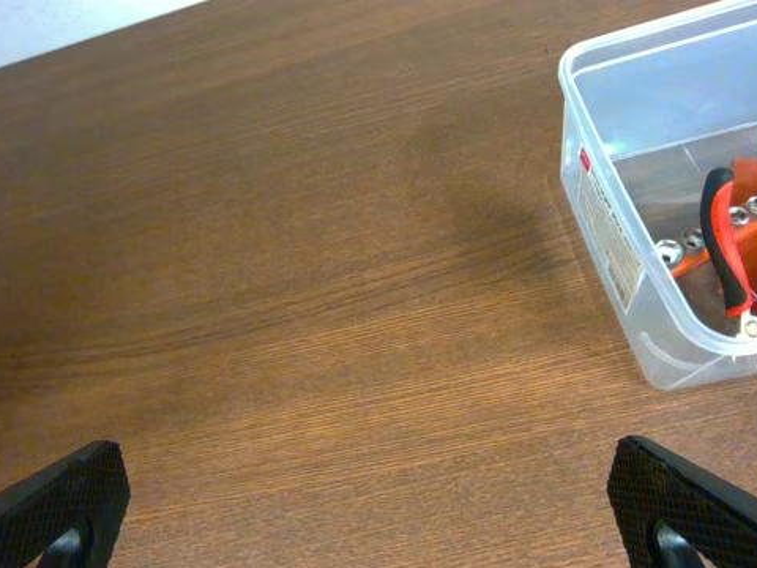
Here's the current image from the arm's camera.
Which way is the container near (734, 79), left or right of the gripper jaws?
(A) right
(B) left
(A)

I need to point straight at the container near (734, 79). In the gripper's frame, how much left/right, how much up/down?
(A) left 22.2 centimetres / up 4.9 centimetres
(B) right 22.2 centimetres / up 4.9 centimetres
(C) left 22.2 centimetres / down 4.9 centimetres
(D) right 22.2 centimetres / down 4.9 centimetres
(B)

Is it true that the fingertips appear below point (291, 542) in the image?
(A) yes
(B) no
(B)

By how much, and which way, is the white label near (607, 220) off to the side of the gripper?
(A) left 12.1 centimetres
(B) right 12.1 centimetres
(B)

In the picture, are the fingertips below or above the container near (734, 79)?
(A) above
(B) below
(B)

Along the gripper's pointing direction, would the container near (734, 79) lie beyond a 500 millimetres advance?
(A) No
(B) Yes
(A)

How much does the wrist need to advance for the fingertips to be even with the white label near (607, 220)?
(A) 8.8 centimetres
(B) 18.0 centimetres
(B)

